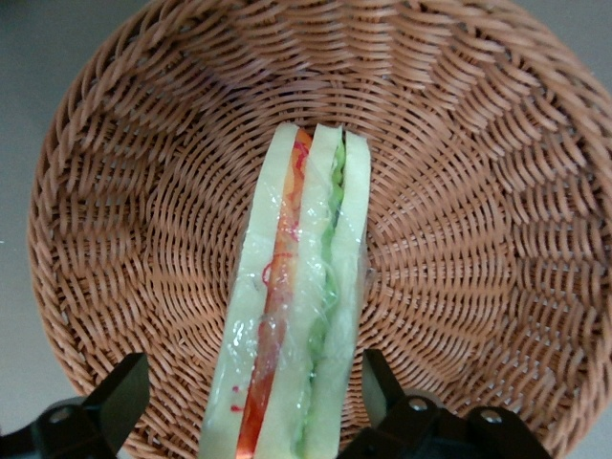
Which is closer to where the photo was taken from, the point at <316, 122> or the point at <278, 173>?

point at <278, 173>

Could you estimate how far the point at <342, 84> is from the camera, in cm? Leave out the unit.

19.0

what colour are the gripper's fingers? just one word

black

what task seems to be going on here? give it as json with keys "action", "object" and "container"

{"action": "pick up or place", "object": "wrapped sandwich", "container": "basket"}

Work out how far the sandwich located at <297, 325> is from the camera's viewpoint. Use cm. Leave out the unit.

13.0

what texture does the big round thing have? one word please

woven

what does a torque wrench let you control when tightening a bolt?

how tight it gets

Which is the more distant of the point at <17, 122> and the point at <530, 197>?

point at <17, 122>

